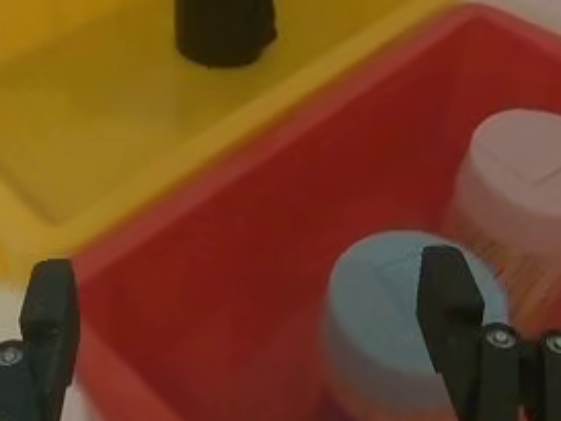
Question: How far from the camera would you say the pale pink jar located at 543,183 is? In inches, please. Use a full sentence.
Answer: The pale pink jar located at 543,183 lies at roughly 10.4 in from the camera.

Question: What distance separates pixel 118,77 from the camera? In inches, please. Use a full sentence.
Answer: Pixel 118,77 sits 16.0 in from the camera.

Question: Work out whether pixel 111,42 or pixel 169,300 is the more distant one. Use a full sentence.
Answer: Of pixel 111,42 and pixel 169,300, the one sitting further away is pixel 111,42.

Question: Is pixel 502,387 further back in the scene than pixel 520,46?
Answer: No

